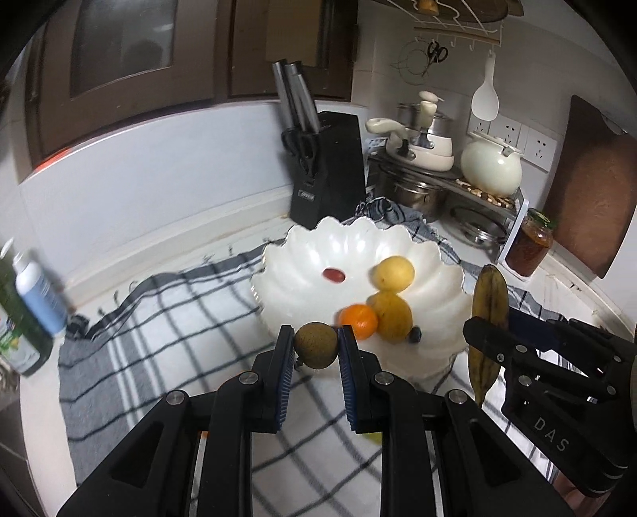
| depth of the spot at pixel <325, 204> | 460 mm |
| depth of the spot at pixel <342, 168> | 434 mm |
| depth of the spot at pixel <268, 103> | 381 mm |
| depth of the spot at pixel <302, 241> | 369 mm |
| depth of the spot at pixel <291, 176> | 519 mm |
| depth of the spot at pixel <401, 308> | 289 mm |
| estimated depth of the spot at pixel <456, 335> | 255 mm |
